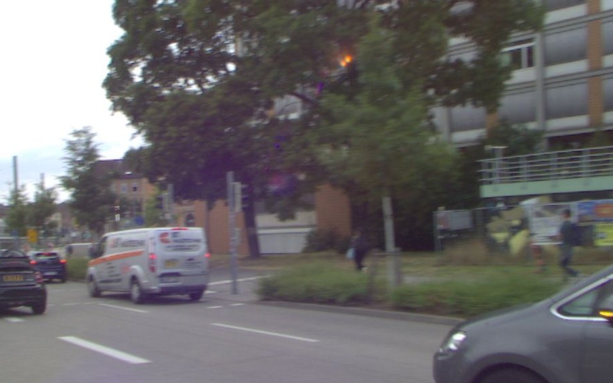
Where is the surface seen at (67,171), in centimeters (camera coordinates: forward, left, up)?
(2941, 1097, 93)

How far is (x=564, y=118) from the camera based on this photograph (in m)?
50.0

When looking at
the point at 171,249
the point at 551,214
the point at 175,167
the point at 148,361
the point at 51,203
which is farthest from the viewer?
the point at 51,203

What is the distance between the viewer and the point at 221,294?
19571 millimetres

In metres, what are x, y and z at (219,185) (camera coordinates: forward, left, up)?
(29.59, 3.94, 0.25)

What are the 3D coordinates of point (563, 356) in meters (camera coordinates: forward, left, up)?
(4.44, -1.60, -1.02)

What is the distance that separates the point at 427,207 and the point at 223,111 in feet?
34.7

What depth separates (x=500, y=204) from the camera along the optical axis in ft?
78.9

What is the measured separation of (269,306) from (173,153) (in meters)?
13.7

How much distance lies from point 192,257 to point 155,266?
1.04 meters

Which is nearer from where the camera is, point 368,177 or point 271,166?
point 368,177

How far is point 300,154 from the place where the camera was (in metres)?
27.1

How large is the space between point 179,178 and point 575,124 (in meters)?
29.0

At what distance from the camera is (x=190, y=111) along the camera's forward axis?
93.6ft

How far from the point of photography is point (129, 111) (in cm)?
3195

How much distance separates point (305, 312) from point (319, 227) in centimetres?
3090

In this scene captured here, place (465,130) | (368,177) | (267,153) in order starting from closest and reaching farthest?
(368,177) < (267,153) < (465,130)

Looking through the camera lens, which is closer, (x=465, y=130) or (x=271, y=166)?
(x=271, y=166)

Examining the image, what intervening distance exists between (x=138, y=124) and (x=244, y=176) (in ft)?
20.4

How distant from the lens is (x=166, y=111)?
28.4 metres

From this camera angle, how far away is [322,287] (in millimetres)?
15436

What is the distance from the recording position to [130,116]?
3196 centimetres

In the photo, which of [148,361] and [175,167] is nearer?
[148,361]
